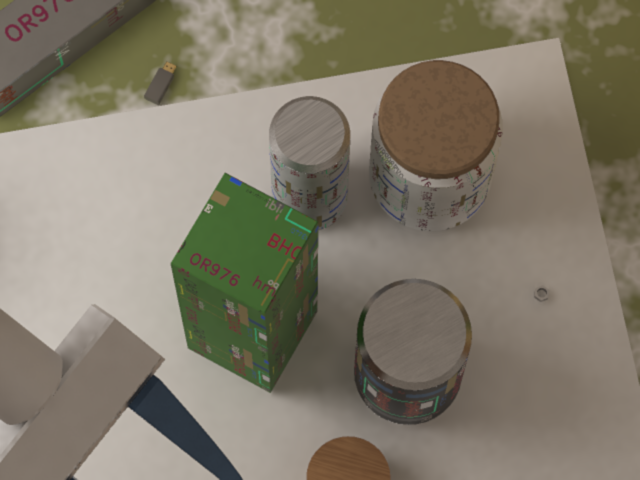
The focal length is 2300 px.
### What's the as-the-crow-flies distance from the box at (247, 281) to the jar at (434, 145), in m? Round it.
0.2 metres.

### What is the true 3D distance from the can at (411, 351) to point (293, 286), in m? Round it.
0.1 metres.

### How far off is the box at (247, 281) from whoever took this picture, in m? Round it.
1.4 metres.

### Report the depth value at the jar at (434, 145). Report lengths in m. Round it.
1.5 metres.

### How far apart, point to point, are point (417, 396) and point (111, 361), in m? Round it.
0.3 metres.

